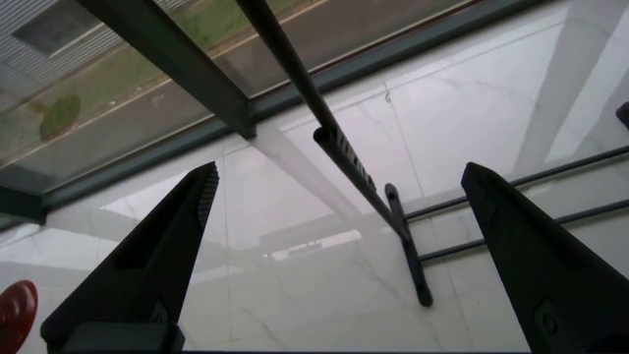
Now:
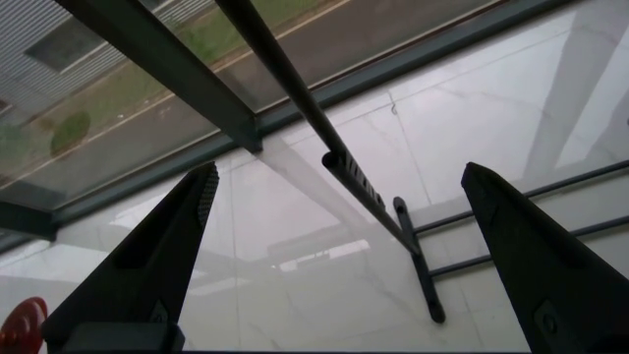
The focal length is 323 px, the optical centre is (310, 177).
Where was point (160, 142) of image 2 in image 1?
[153, 126]
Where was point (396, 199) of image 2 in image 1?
[388, 185]
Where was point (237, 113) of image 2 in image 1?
[231, 98]
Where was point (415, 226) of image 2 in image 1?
[405, 213]
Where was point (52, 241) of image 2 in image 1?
[42, 225]
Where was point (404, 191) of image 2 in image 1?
[395, 177]
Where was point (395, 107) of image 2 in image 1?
[389, 95]
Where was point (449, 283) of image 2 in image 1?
[437, 268]
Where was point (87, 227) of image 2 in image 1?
[78, 212]
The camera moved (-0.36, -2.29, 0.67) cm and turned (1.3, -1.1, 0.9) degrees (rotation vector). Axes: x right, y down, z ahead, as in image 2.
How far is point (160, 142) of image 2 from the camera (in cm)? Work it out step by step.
Match in image 1: (153, 126)
Lens distortion: small
Corrected for the turn = (153, 126) rotated by (-1.3, 1.1, -0.9) degrees = (160, 136)
Shift in y = 136 - 142 = -6 px, too small to triangulate
Estimated depth ≈ 135.5 cm
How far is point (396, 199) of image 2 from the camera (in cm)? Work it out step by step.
Match in image 1: (388, 185)
Lens distortion: small
Corrected for the turn = (388, 185) rotated by (-1.3, 1.1, -0.9) degrees = (395, 191)
Shift in y = 191 - 199 = -8 px, too small to triangulate
Estimated depth ≈ 108.1 cm
